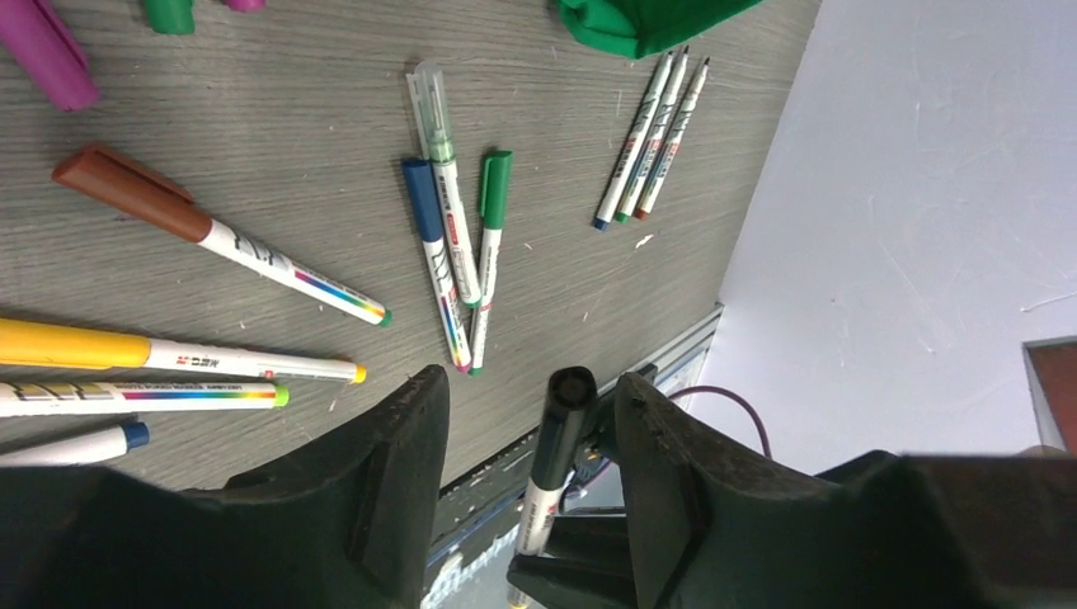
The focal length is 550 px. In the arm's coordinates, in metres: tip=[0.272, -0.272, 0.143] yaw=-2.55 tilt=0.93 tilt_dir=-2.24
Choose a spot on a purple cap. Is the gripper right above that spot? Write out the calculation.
Purple cap: pixel (34, 37)
Going straight down, the gripper lands at: (276, 236)
Gap right in the image ~ -0.047 m
Gap up in the image ~ 0.077 m
Image right, in the arm's axes = (cos(yaw), sin(yaw)) = (cos(-2.55), sin(-2.55)) = (-0.830, -0.558)
Image up, in the arm's axes = (-sin(yaw), cos(yaw)) = (0.558, -0.830)
Move = gap right * image right + gap up * image up = -0.047 * (-0.830, -0.558) + 0.077 * (0.558, -0.830) = (0.082, -0.038) m
Target = tip + move = (0.272, -0.272) + (0.082, -0.038) = (0.354, -0.310) m
Distance to move = sqrt(0.082**2 + (-0.038)**2) = 0.090 m
Lined up (within 0.02 m)? 0.090 >= 0.02, so no
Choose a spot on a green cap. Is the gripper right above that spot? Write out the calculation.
Green cap: pixel (499, 159)
Going straight down, the gripper lands at: (276, 236)
Gap right in the image ~ 0.116 m
Gap up in the image ~ -0.001 m
Image right, in the arm's axes = (cos(yaw), sin(yaw)) = (cos(-2.55), sin(-2.55)) = (-0.830, -0.558)
Image up, in the arm's axes = (-sin(yaw), cos(yaw)) = (0.558, -0.830)
Move = gap right * image right + gap up * image up = 0.116 * (-0.830, -0.558) + (-0.001) * (0.558, -0.830) = (-0.097, -0.064) m
Target = tip + move = (0.272, -0.272) + (-0.097, -0.064) = (0.175, -0.336) m
Distance to move = sqrt((-0.097)**2 + (-0.064)**2) = 0.116 m
Lined up (within 0.02 m)? 0.116 >= 0.02, so no
